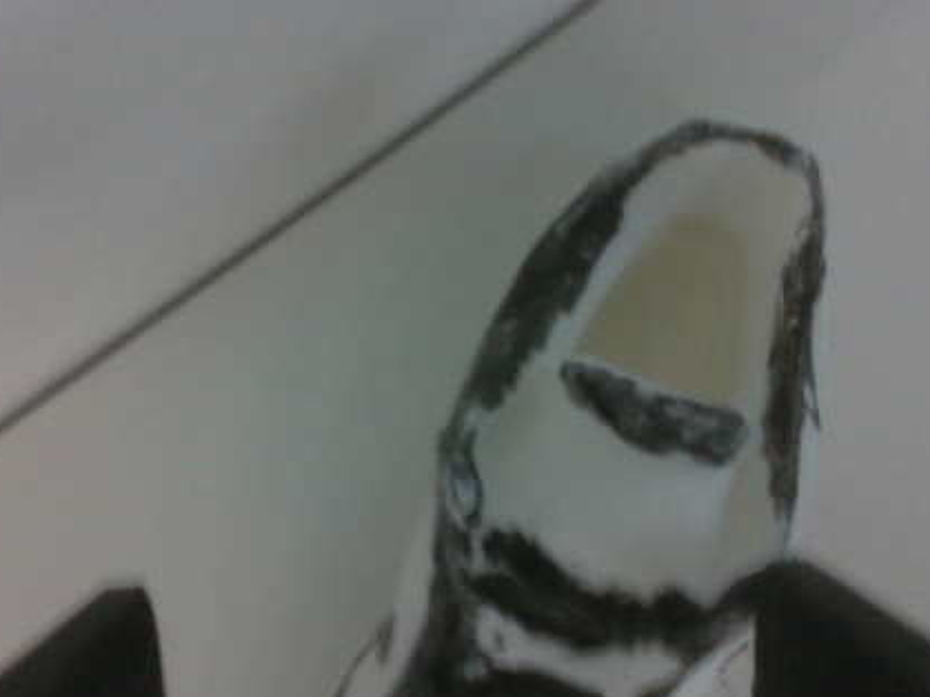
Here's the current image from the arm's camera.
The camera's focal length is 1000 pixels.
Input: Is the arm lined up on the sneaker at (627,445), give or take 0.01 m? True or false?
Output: false
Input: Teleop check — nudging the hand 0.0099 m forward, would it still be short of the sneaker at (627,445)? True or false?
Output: true
